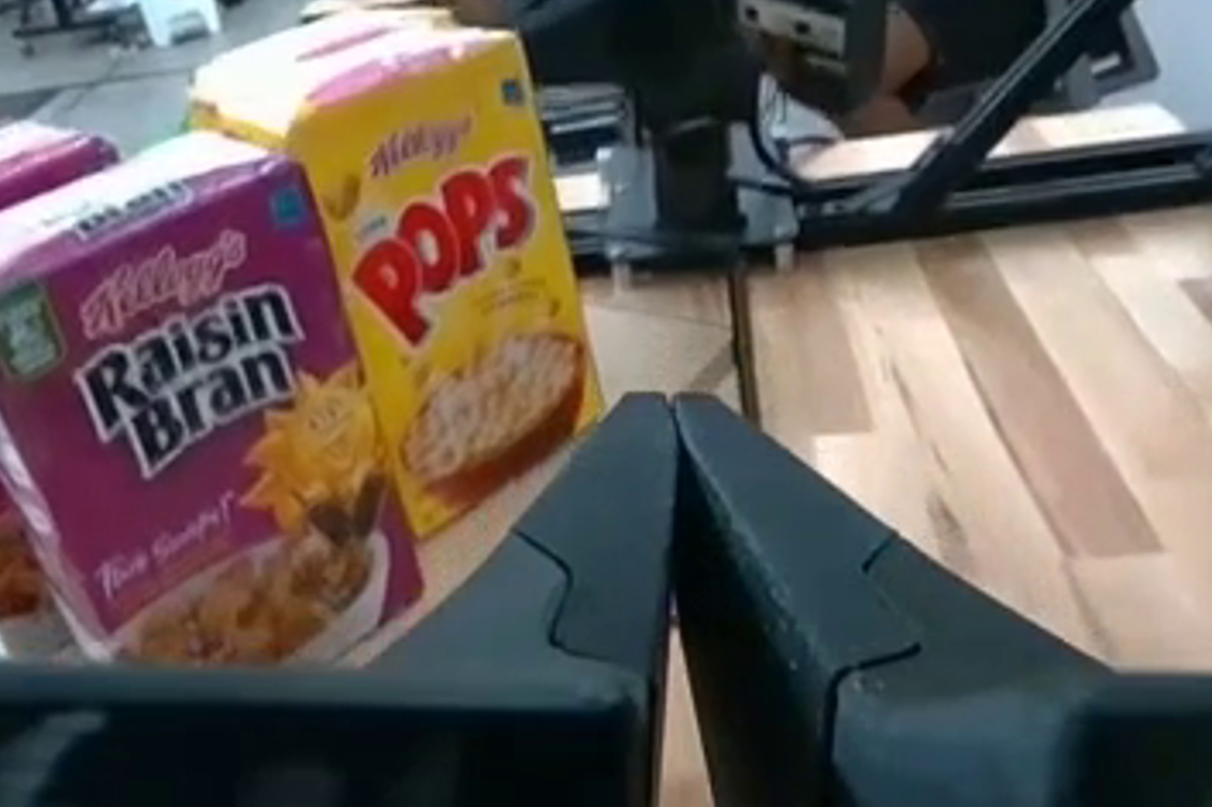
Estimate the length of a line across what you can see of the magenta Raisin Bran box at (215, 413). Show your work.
Actual size ≈ 7.3 cm
Endpoints: (19, 497), (354, 355)
Size in the image = √((354 - 19)² + (497 - 355)²) = 364 px
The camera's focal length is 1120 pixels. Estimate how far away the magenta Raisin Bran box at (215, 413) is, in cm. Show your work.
Distance = focal length · actual size / size in the image = 1120 · 7.3 / 364 = 22.5 cm
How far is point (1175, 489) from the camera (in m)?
0.486
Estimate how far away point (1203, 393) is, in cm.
54.3
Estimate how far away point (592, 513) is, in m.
0.078
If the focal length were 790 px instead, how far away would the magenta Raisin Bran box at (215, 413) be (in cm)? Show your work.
Distance = focal length · actual size / size in the image = 790 · 7.3 / 364 = 15.8 cm
